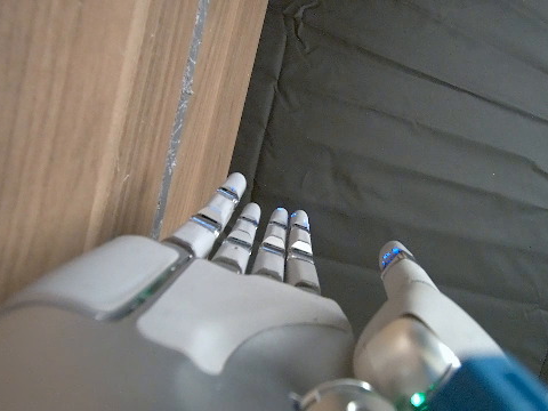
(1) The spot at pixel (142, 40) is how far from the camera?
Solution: It's 16.8 centimeters away.
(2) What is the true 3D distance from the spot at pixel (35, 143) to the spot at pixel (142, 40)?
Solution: approx 8.5 centimeters
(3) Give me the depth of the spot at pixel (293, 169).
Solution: It's 49.9 centimeters away.
